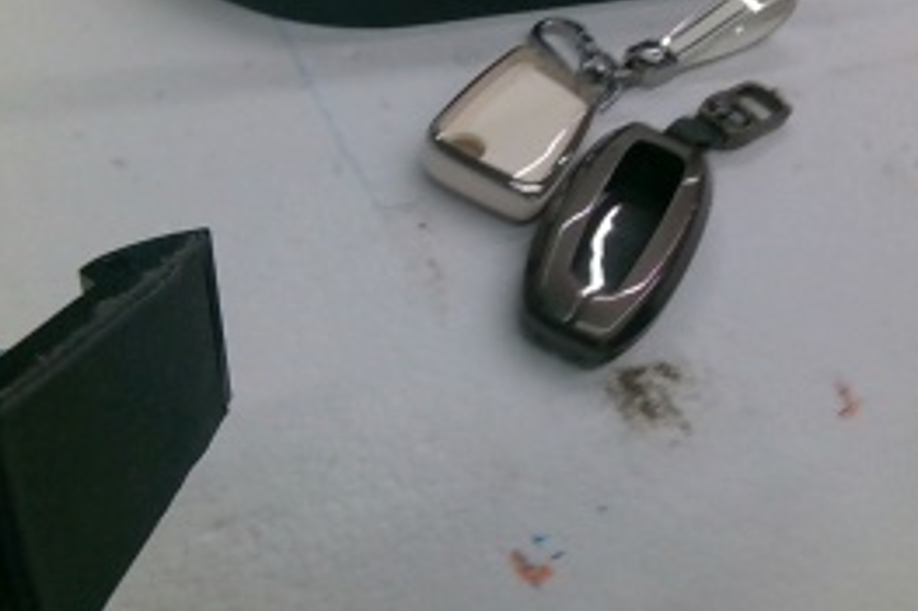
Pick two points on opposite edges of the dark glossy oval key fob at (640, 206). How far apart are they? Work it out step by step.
Real size ≈ 4.0 cm
Opposite edges: (576, 165), (696, 243)
Size in pixels = √((696 − 576)² + (243 − 165)²) = 143 px
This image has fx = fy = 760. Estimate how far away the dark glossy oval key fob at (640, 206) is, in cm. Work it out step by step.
Depth = focal length × real size ÷ size in pixels = 760 × 4.0 ÷ 143 = 21.3 cm
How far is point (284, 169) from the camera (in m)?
0.220
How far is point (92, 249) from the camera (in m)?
0.189
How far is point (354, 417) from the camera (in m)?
0.172
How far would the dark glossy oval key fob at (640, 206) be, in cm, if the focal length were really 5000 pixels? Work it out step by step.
Depth = focal length × real size ÷ size in pixels = 5000 × 4.0 ÷ 143 = 139.9 cm
